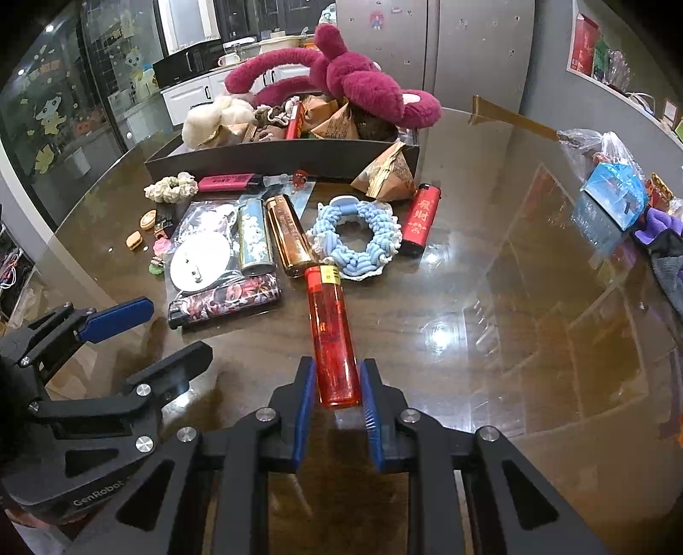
[request] If you stretched a string from pixel 487,354 straight to pixel 276,99, how long would it be? Measure in millimeters. Leave out the unit.
[reply] 377
[request] So is pixel 352,360 further from the camera than 57 millimetres, would you say? Answer yes or no.
[reply] Yes
[request] For this image, determine the depth of pixel 275,448. Measure in millimeters. Leave out the unit.
[reply] 67
[request] Distance from camera: which is greater, pixel 487,354 or pixel 482,100?
[reply] pixel 482,100
[request] depth from camera for pixel 364,452
Measure in millimeters. Leave out the unit.
[reply] 113
[request] When you look at this photo, can you tell me which of the two, pixel 213,313 or pixel 276,99, is positioned farther away from the camera that took it?
[reply] pixel 276,99
